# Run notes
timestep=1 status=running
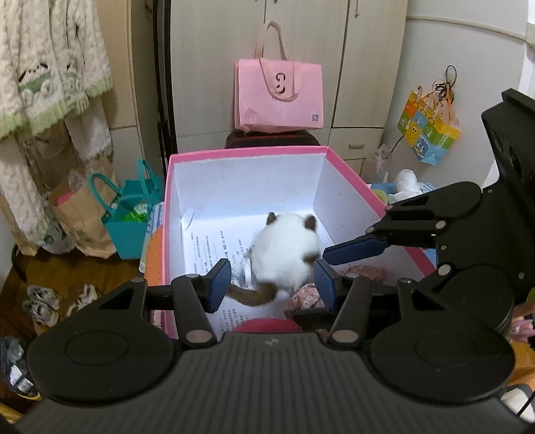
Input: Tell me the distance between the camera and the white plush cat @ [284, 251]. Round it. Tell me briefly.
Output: Estimated at 9in.
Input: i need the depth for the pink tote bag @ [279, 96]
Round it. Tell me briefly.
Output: Roughly 32in.
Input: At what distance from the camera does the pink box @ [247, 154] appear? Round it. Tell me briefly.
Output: Around 12in.
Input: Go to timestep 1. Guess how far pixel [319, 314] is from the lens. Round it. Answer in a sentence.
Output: It's roughly 6in from the lens.
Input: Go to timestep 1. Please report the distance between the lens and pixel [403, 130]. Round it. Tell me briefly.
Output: 37in, roughly.
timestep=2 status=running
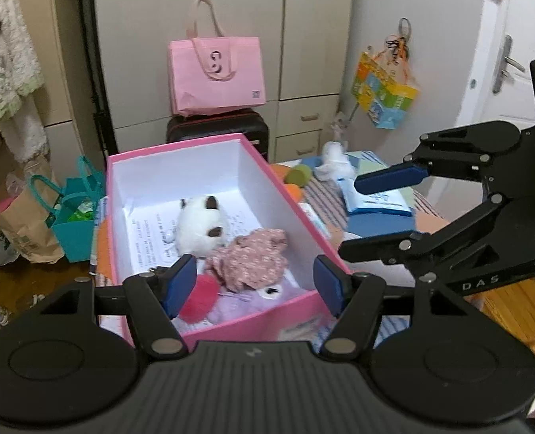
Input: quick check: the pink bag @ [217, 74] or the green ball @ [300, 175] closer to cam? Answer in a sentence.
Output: The green ball is closest.
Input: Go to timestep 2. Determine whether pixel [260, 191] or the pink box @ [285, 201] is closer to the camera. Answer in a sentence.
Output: The pink box @ [285, 201] is nearer.
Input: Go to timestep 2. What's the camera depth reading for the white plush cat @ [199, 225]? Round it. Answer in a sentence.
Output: I'd say 14in.
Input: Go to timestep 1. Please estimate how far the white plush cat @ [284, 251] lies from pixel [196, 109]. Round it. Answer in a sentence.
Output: I'd say 32in.
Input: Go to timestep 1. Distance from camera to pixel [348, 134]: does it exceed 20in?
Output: yes
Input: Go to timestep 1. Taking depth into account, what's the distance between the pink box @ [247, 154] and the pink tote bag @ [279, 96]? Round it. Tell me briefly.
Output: 24in
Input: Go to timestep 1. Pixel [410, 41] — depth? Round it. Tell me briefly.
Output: Close to 34in.
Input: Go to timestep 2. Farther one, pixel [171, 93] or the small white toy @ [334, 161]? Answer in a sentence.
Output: Pixel [171, 93] is further.
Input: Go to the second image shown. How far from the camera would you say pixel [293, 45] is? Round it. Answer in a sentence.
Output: It's 41in away.
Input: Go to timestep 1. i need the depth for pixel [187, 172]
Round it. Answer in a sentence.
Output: The depth is 11in.
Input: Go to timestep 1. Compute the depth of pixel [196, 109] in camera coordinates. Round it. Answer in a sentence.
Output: I'd estimate 34in.
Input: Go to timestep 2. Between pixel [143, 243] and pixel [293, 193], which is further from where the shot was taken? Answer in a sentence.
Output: Pixel [293, 193] is further away.
